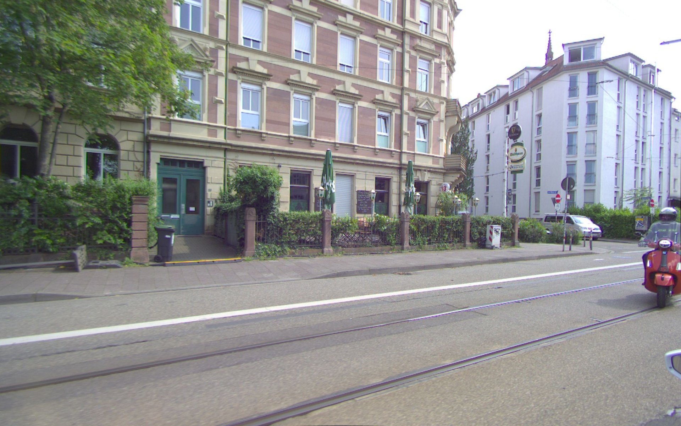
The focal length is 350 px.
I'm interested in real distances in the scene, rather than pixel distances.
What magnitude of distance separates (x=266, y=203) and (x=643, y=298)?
9322mm

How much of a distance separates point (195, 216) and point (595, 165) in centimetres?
3515

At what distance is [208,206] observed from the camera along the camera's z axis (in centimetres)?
1548

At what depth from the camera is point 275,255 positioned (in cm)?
1054

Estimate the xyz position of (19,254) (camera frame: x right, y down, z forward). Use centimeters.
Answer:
(-736, 84, 794)

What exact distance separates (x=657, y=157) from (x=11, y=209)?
5501 cm

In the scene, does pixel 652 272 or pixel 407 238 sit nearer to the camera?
pixel 652 272

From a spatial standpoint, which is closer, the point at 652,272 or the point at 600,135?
the point at 652,272

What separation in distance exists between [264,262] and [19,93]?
6040mm

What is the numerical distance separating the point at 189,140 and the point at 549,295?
14013 mm

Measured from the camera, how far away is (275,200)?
11.2 metres

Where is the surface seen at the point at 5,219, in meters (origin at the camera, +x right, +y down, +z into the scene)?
(-7.65, 0.08, 7.90)

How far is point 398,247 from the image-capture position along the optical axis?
44.1 feet

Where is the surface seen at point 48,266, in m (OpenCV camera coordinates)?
(-6.66, 1.10, 7.91)

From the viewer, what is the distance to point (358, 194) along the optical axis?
1966 cm

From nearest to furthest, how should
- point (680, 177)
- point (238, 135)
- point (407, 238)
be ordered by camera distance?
1. point (407, 238)
2. point (238, 135)
3. point (680, 177)

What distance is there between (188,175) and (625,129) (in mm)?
41847

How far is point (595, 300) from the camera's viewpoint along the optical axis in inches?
246

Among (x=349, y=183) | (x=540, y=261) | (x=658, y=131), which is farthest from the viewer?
(x=658, y=131)

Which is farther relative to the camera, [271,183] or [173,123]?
[173,123]

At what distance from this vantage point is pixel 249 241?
10507mm

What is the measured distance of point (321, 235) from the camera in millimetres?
11860

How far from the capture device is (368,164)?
19908 millimetres
